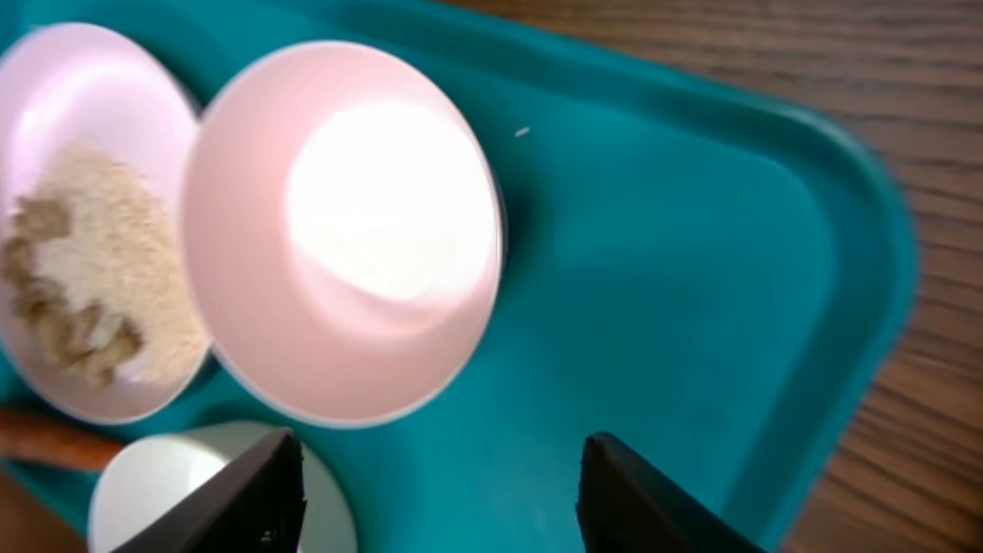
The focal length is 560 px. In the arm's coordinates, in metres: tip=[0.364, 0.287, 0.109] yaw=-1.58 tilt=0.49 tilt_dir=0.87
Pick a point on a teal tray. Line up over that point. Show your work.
Teal tray: at (710, 266)
Where the gripper would land: (560, 322)
Gap right in the picture ≈ 0.046 m
Gap up in the picture ≈ 0.022 m
Picture right, in the arm's axes = (cos(yaw), sin(yaw)) = (cos(-1.58), sin(-1.58)) = (-0.009, -1.000)
Picture up, in the arm's axes = (-sin(yaw), cos(yaw)) = (1.000, -0.009)
Move = gap right × picture right + gap up × picture up = 0.046 × (-0.009, -1.000) + 0.022 × (1.000, -0.009) = (0.022, -0.046) m
Target = tip + move = (0.364, 0.287) + (0.022, -0.046) = (0.386, 0.241) m
Distance to move = √(0.022² + (-0.046)²) = 0.051 m
Lined up already (within 0.02 m)? 0.051 ≥ 0.02, so no
